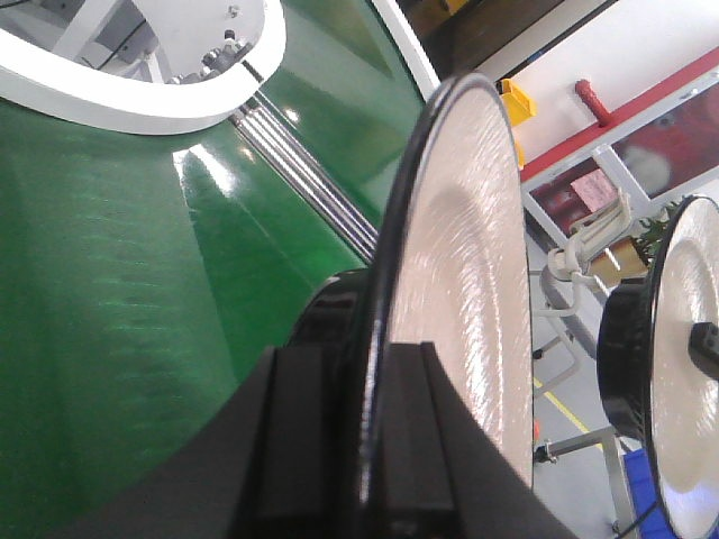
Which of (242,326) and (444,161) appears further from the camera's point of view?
(242,326)

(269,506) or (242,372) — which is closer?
(269,506)

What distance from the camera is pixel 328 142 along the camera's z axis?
0.85 meters

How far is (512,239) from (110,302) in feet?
1.09

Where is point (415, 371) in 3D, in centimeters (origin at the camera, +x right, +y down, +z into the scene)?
(1.2, 2.2, 9.8)

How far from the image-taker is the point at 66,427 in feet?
1.23

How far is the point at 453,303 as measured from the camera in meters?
0.21

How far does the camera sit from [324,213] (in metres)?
0.74

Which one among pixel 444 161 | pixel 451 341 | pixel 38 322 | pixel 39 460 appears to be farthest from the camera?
pixel 38 322

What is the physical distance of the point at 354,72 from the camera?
104.3 centimetres

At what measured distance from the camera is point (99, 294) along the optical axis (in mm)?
436

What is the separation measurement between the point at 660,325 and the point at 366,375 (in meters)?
0.31

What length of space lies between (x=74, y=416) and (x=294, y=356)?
1.127 feet

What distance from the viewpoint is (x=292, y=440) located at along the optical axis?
8.4 centimetres

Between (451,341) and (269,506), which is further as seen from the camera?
(451,341)

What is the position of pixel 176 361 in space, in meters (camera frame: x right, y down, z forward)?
(-0.143, 0.096, 0.463)

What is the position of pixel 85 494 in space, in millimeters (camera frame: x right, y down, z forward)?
(-171, 163, 363)

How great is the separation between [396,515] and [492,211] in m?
0.16

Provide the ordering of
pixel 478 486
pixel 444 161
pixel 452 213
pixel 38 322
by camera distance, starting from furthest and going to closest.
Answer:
1. pixel 38 322
2. pixel 452 213
3. pixel 444 161
4. pixel 478 486

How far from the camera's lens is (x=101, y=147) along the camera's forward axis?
503mm

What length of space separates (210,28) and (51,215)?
0.55 meters

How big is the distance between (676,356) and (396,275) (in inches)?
13.04

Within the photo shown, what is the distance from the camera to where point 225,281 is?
0.54 metres
